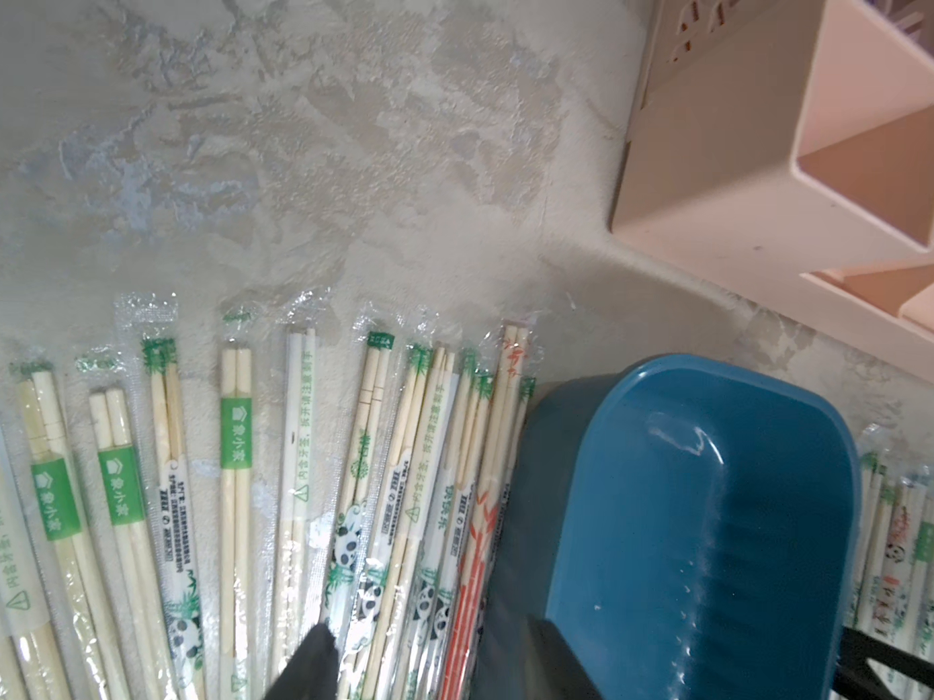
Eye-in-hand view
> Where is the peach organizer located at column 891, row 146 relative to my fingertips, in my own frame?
Right by 19.4 cm, up by 8.9 cm and forward by 15.3 cm.
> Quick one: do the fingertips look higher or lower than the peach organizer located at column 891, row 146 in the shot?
Lower.
